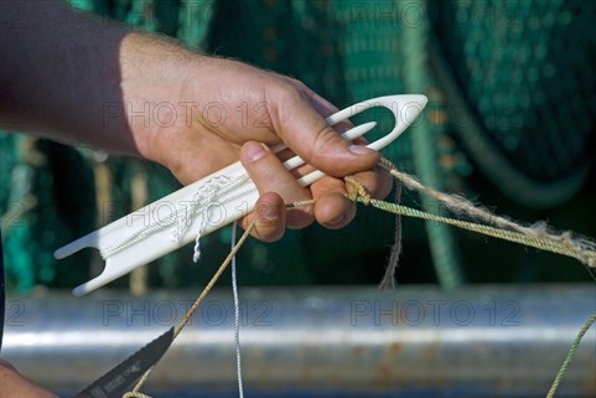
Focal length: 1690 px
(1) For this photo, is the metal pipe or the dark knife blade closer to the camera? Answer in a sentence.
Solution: Pretty sure it's the dark knife blade.
